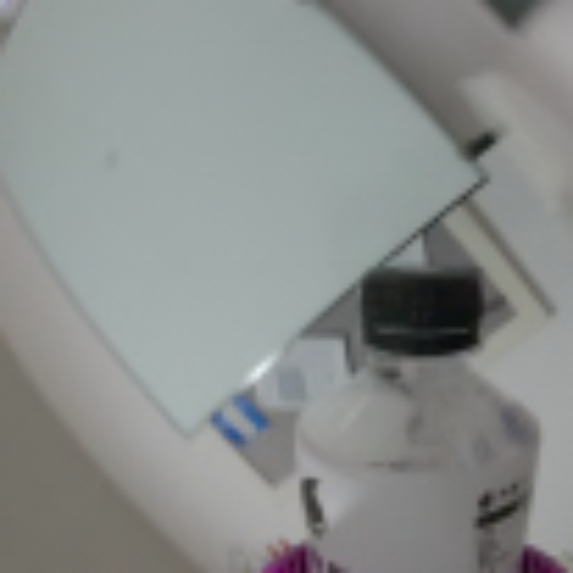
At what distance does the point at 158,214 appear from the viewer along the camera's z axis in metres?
0.955

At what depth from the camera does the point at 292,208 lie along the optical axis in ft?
2.680

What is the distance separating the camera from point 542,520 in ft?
3.914

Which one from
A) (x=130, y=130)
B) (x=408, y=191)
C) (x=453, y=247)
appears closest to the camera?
(x=408, y=191)

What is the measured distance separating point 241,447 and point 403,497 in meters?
1.507

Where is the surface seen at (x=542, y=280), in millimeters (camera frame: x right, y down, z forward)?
(606, -25, 1053)

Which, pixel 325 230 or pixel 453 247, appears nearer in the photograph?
pixel 325 230

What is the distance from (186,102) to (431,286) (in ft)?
2.814

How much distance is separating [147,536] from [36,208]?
136.8cm

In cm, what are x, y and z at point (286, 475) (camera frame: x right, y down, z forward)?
(-1.9, 59.1, 146.9)

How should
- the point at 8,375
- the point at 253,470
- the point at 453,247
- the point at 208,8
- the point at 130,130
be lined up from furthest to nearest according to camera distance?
the point at 8,375, the point at 253,470, the point at 453,247, the point at 130,130, the point at 208,8

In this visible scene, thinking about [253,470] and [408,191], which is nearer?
[408,191]

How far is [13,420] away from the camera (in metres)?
1.708

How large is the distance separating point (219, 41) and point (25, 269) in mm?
1337

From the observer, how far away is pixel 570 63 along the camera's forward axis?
0.076 metres

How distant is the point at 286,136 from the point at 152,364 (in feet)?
2.022

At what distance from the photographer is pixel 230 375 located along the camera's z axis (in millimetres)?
1003

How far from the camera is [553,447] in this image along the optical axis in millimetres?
1134

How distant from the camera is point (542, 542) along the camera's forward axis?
1208mm

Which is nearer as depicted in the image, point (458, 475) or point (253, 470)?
point (458, 475)

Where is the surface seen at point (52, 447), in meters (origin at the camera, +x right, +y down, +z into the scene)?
(-1.006, 0.602, 1.756)

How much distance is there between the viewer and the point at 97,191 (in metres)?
1.024

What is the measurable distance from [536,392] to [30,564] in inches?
72.47
